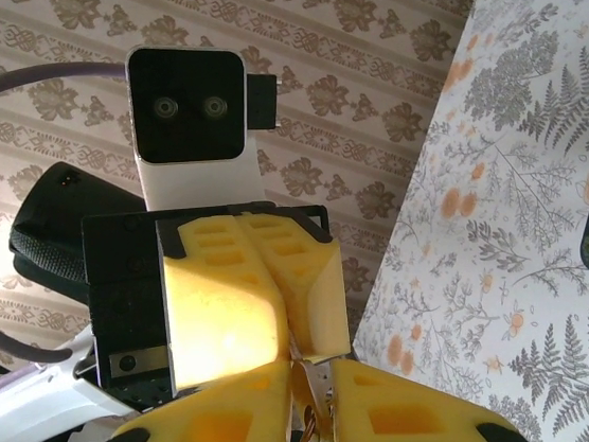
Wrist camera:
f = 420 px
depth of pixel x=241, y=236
Approx. 0.125 metres.
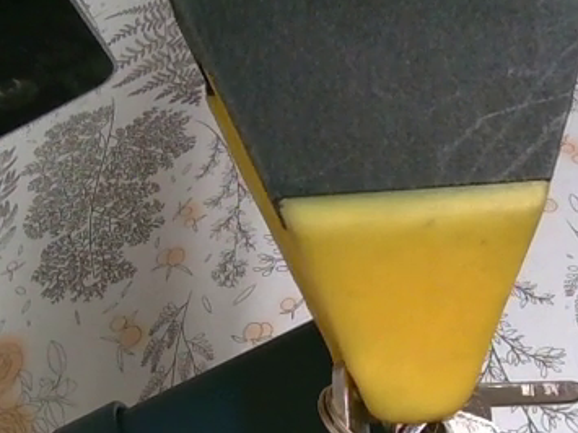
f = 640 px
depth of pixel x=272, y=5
Approx. 0.085 metres.
